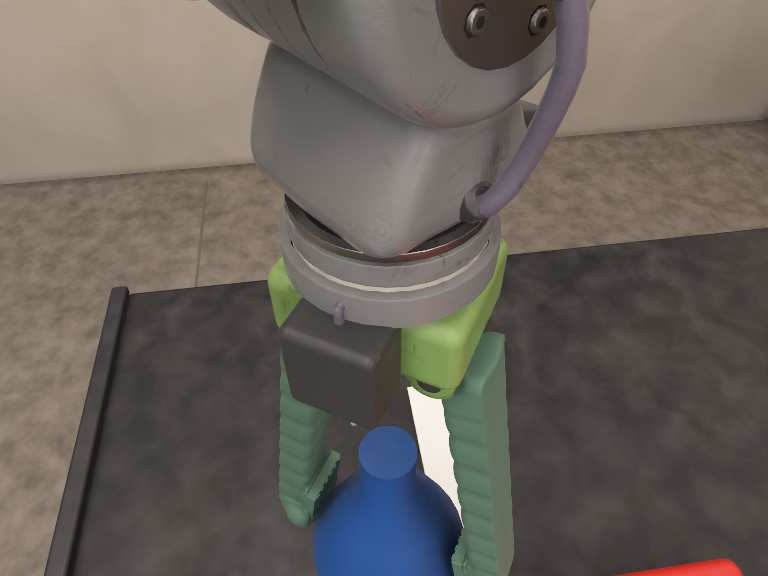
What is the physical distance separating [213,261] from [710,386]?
5.523ft

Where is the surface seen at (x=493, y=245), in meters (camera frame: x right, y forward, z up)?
(0.033, 0.180, 0.013)

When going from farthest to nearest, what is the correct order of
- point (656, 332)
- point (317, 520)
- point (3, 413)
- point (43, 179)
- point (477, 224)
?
point (43, 179)
point (3, 413)
point (656, 332)
point (317, 520)
point (477, 224)

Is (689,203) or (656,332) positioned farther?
(689,203)

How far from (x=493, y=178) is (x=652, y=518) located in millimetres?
525

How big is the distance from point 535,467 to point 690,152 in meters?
2.318

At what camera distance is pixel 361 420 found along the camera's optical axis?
18.6cm

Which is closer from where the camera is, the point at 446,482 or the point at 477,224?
the point at 477,224

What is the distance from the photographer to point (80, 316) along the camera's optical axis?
1.876 metres

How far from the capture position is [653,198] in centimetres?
227.6

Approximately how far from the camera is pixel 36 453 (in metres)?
1.549

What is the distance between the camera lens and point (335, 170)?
0.146 metres

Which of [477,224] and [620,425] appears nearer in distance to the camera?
[477,224]

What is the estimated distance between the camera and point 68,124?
87.41 inches

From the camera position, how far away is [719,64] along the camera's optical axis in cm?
243.2

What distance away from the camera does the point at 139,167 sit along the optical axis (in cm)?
238.9

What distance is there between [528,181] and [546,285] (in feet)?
5.488

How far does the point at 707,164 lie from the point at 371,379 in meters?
2.665

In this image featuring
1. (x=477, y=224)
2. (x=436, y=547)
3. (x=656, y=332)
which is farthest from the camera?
(x=656, y=332)

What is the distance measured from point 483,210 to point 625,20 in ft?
8.107

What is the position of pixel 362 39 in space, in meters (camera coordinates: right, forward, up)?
(-0.004, 0.098, 0.041)

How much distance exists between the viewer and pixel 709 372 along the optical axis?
0.678 meters

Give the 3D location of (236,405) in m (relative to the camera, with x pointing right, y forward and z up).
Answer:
(-0.159, 0.650, -0.127)
